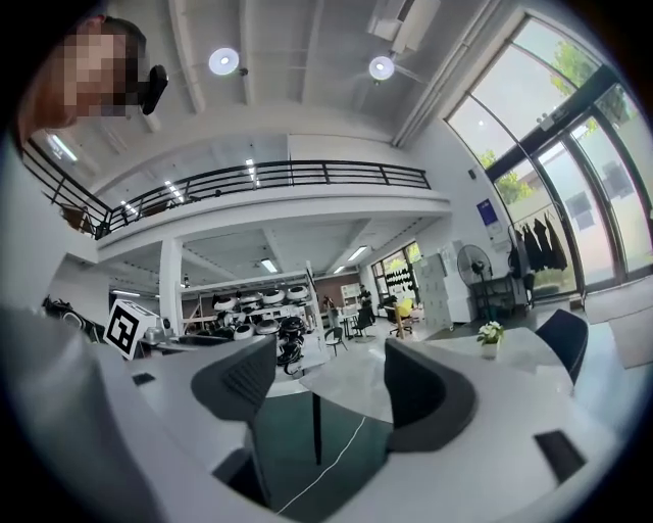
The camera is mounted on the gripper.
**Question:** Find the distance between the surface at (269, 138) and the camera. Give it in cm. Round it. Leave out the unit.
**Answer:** 337

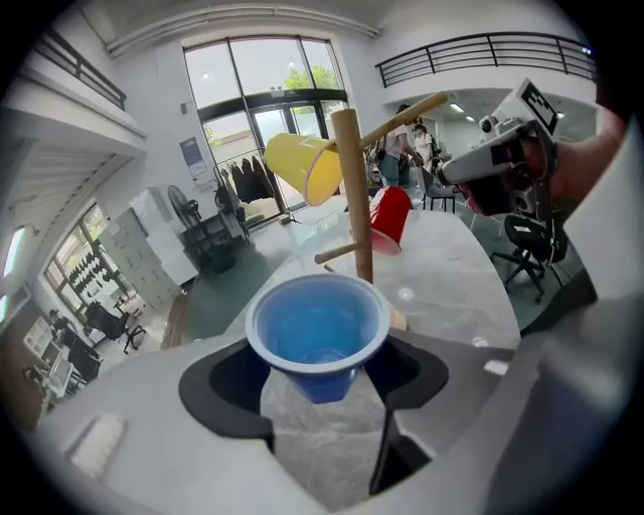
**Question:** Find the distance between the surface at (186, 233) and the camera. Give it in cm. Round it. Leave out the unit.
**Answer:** 214

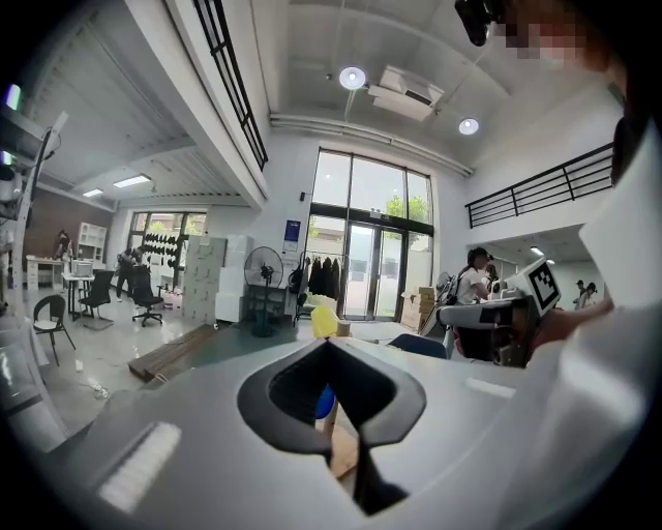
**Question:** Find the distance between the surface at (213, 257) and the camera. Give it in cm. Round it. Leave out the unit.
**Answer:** 264

